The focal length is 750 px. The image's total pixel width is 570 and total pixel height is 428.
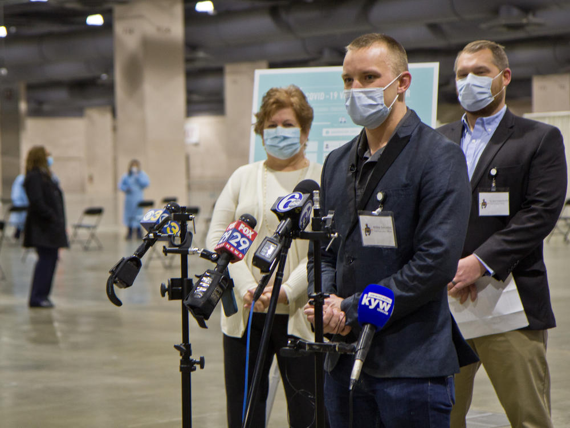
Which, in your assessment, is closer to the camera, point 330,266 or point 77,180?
point 330,266

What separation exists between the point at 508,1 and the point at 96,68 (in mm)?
13129

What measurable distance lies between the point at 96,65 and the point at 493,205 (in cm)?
2094

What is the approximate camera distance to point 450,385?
1.94 metres

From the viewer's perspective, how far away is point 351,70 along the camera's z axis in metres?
2.04

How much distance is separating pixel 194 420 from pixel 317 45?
14766mm

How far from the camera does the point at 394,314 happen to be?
1.85 metres

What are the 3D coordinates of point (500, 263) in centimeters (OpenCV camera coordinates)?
(71, 16, 249)

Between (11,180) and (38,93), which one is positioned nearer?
(11,180)

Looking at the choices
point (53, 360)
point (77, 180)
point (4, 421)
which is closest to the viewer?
point (4, 421)

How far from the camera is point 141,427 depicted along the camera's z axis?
3.95 meters

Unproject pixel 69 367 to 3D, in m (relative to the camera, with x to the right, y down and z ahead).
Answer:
(-1.51, 1.07, 5.28)

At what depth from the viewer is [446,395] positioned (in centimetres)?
190

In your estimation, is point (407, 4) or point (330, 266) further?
point (407, 4)

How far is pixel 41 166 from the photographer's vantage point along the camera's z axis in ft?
25.0

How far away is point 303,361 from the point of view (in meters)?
2.79

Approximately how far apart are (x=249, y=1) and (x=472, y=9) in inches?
186

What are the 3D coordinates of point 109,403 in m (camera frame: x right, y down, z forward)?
(-1.02, 1.10, 4.40)

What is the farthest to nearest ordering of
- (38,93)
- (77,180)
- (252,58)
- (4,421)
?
(77,180) > (38,93) > (252,58) > (4,421)

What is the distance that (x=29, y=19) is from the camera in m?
18.2

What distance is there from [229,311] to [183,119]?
14.6m

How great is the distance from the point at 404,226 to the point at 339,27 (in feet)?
44.0

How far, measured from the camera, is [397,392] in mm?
1871
